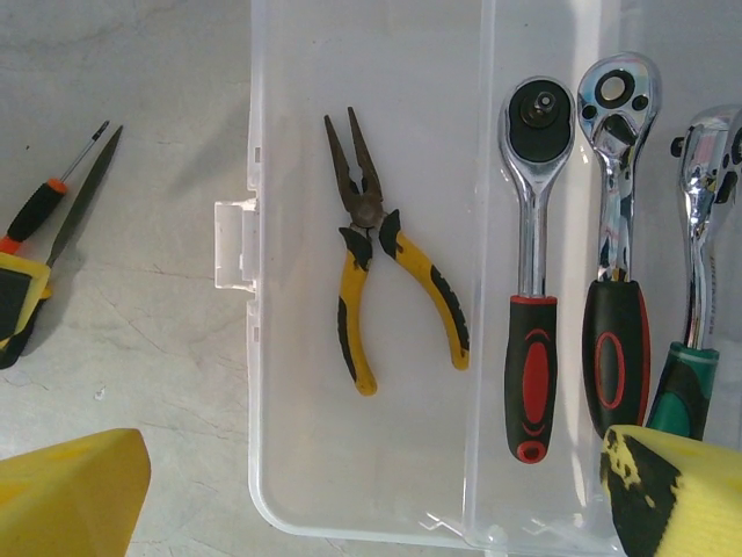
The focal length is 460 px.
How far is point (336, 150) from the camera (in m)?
0.261
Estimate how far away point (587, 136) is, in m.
0.171
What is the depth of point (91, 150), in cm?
28.4
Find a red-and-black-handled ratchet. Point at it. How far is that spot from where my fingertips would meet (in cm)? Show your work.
Where the fingertips would meet: pixel (372, 451), depth: about 9.3 cm
Red-and-black-handled ratchet: pixel (537, 116), depth: about 17.0 cm
Ahead = object depth - fingertip depth = 17.0 - 9.3 = 7.7 cm
Right of the fingertips: about 6.3 cm
Down from the fingertips: about -9.6 cm
Straight-line distance = sqrt(ahead^2 + right^2 + down^2) = sqrt(7.7^2 + 6.3^2 + (-9.6)^2) = 13.8 cm
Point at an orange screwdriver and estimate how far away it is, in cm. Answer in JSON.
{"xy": [44, 200], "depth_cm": 28.0}
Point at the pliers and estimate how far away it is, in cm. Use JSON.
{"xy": [364, 205], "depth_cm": 25.7}
